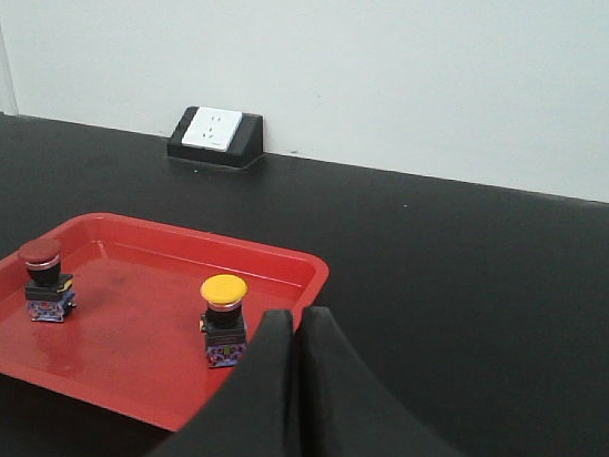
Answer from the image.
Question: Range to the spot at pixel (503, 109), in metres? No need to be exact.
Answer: 0.82 metres

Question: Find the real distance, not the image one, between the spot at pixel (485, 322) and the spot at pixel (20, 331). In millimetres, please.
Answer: 452 millimetres

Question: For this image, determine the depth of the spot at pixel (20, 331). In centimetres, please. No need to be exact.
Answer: 53 centimetres

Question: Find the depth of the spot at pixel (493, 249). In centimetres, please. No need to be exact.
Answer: 69 centimetres

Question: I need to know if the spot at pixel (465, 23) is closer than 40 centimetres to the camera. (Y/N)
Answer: N

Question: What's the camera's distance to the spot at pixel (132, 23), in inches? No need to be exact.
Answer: 38 inches

